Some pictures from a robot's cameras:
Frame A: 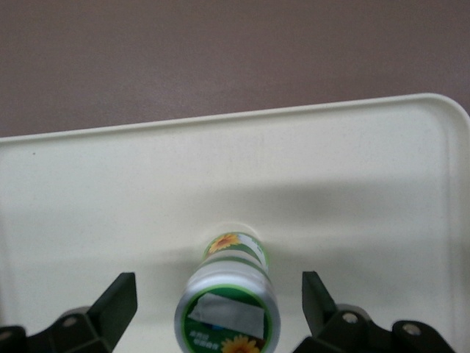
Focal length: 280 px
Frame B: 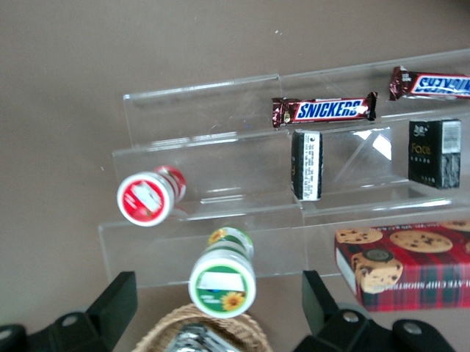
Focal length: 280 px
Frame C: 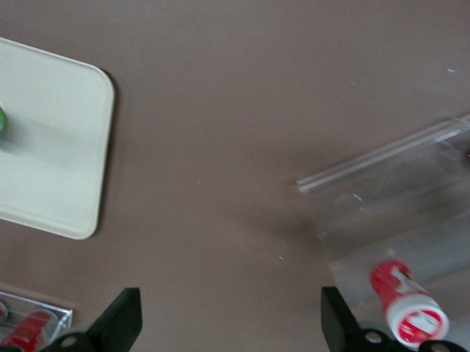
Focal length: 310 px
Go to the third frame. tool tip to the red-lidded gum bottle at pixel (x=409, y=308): 24 centimeters
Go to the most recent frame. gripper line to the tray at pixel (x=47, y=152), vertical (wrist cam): 6 centimeters up
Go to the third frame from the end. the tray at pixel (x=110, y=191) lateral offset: 9 centimeters to the left
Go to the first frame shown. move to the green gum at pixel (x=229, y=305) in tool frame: 1 centimeter to the right, 1 centimeter down, 2 centimeters back
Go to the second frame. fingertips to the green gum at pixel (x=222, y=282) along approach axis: 7 centimeters
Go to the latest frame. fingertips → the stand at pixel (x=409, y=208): 38 centimeters
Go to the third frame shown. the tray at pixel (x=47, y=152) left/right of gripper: Left
